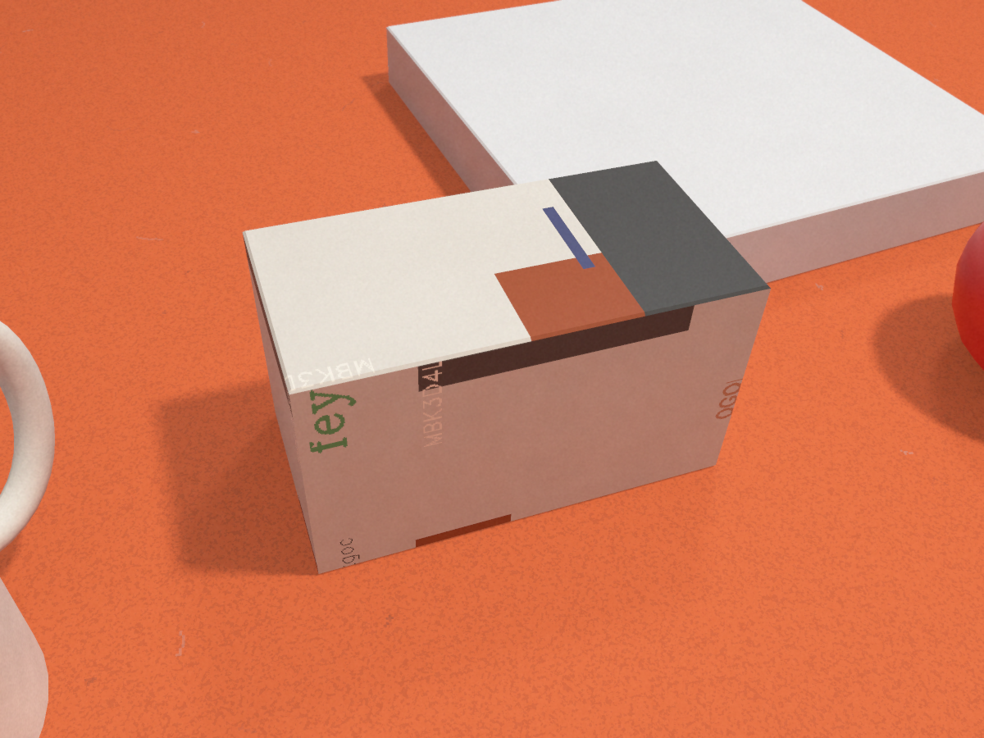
Check which of the spot at pixel 546,463 and the box seen at 498,353 is farther from the camera. Answer: The spot at pixel 546,463.
Nearer to camera: the spot at pixel 731,301, or the spot at pixel 935,204? Answer: The spot at pixel 731,301.
Which sits closer to the camera, the spot at pixel 774,278 or the spot at pixel 38,371, in this frame? Answer: The spot at pixel 38,371.
how far is it the box seen at 498,353 to the spot at pixel 308,324 Answer: ~0.049 m.
Can you tell how far the spot at pixel 366,642 is from the camera? Answer: ~0.258 m.
